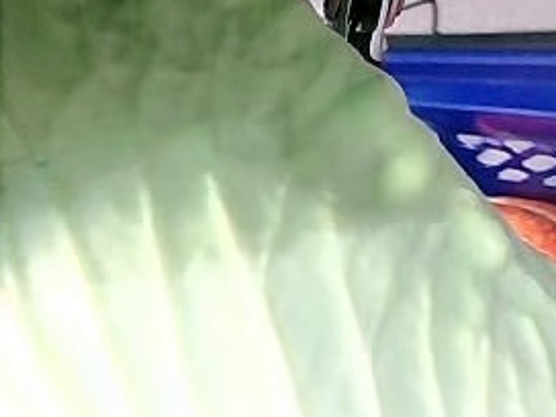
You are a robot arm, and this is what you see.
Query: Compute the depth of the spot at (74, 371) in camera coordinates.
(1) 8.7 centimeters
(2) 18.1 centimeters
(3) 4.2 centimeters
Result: 1
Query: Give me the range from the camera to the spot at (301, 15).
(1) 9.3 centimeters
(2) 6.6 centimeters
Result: 1
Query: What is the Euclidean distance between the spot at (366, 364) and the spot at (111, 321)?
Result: 3.5 centimeters.
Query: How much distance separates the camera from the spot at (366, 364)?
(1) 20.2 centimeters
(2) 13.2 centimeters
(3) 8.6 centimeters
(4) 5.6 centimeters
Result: 3
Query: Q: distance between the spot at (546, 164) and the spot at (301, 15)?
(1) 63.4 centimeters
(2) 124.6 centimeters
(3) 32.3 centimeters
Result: 3
